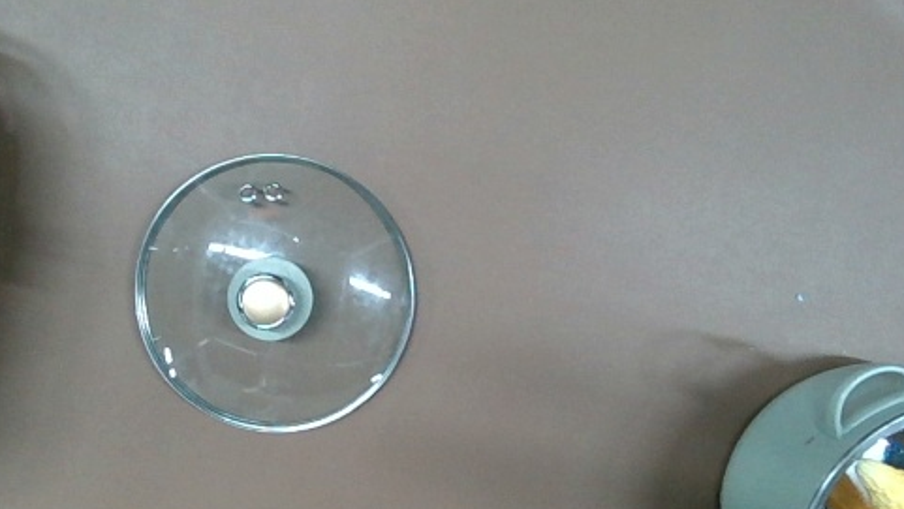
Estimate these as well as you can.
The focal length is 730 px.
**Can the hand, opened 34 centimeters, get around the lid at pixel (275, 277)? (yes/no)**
Yes.

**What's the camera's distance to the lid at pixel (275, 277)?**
~588 millimeters.

